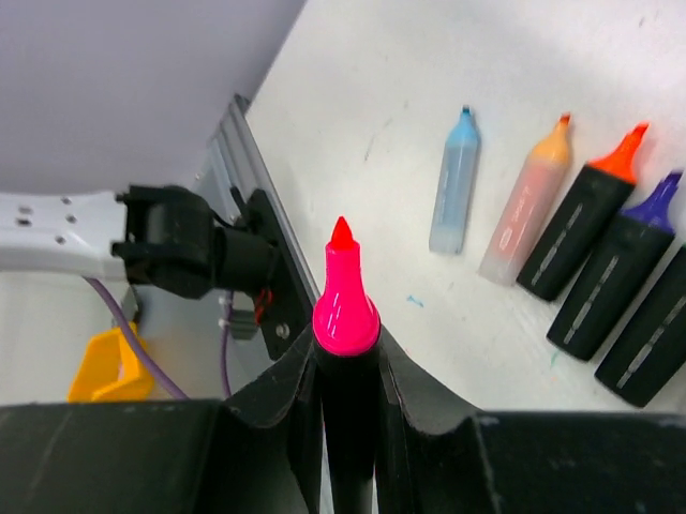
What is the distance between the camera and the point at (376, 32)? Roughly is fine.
391 millimeters.
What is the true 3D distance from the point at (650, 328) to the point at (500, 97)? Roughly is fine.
170 millimeters.
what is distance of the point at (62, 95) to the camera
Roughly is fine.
518 millimeters.
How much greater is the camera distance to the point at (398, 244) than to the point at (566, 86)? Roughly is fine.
81 millimeters.
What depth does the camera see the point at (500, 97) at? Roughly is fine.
278 millimeters.
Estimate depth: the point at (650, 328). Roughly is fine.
186 millimeters.
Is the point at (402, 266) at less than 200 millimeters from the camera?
No.
